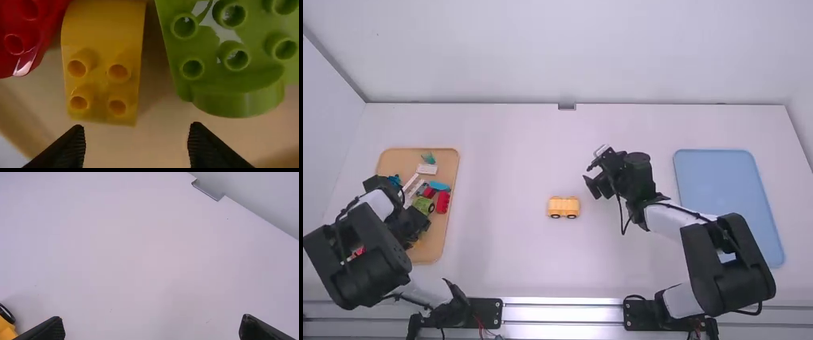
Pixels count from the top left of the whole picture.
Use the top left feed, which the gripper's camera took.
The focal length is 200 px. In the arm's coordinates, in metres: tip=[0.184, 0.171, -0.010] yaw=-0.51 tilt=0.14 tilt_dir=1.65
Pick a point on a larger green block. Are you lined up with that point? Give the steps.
Larger green block: pixel (226, 33)
Where the gripper would land: (140, 107)
Error right in the picture ~ 0.032 m
Error up in the picture ~ 0.049 m
Picture right, in the arm's axes = (cos(yaw), sin(yaw)) = (cos(-0.51), sin(-0.51)) = (0.873, -0.488)
Picture up, in the arm's axes = (-sin(yaw), cos(yaw)) = (0.488, 0.873)
Move = error right * picture right + error up * picture up = 0.032 * (0.873, -0.488) + 0.049 * (0.488, 0.873) = (0.052, 0.027) m
Goal = tip + move = (0.184, 0.171) + (0.052, 0.027) = (0.236, 0.198) m
Distance to move = sqrt(0.052**2 + 0.027**2) = 0.059 m
Lined up (within 0.02 m)? 0.059 >= 0.02, so no
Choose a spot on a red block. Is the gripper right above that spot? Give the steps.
Red block: pixel (17, 4)
Where the gripper would land: (140, 107)
Error right in the picture ~ -0.040 m
Error up in the picture ~ 0.060 m
Picture right, in the arm's axes = (cos(yaw), sin(yaw)) = (cos(-0.51), sin(-0.51)) = (0.873, -0.488)
Picture up, in the arm's axes = (-sin(yaw), cos(yaw)) = (0.488, 0.873)
Move = error right * picture right + error up * picture up = -0.040 * (0.873, -0.488) + 0.060 * (0.488, 0.873) = (-0.006, 0.072) m
Goal = tip + move = (0.184, 0.171) + (-0.006, 0.072) = (0.178, 0.243) m
Distance to move = sqrt((-0.006)**2 + 0.072**2) = 0.072 m
Lined up (within 0.02 m)? 0.072 >= 0.02, so no
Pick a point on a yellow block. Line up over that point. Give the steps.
Yellow block: pixel (103, 64)
Where the gripper would land: (140, 107)
Error right in the picture ~ -0.014 m
Error up in the picture ~ 0.036 m
Picture right, in the arm's axes = (cos(yaw), sin(yaw)) = (cos(-0.51), sin(-0.51)) = (0.873, -0.488)
Picture up, in the arm's axes = (-sin(yaw), cos(yaw)) = (0.488, 0.873)
Move = error right * picture right + error up * picture up = -0.014 * (0.873, -0.488) + 0.036 * (0.488, 0.873) = (0.005, 0.038) m
Goal = tip + move = (0.184, 0.171) + (0.005, 0.038) = (0.189, 0.209) m
Distance to move = sqrt(0.005**2 + 0.038**2) = 0.038 m
Lined up to begin with (within 0.02 m)? 0.038 >= 0.02, so no
